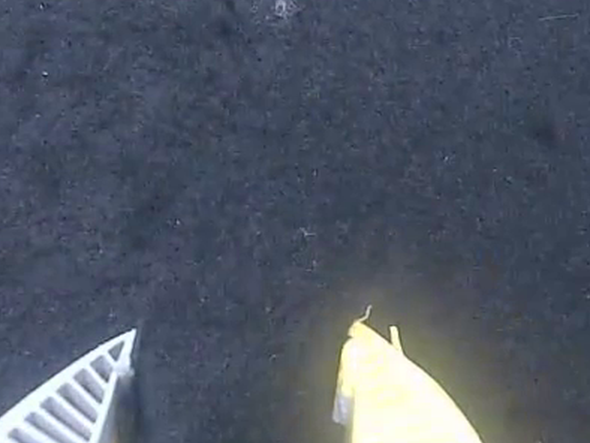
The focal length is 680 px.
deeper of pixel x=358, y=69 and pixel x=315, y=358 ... Pixel x=358, y=69.
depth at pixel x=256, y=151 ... 21 centimetres.
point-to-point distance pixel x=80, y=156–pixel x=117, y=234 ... 3 centimetres.
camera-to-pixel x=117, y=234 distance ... 18 centimetres.
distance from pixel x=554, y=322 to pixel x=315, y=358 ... 8 centimetres.
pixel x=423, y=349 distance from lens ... 20 centimetres.
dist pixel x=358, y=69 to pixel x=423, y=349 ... 10 centimetres.
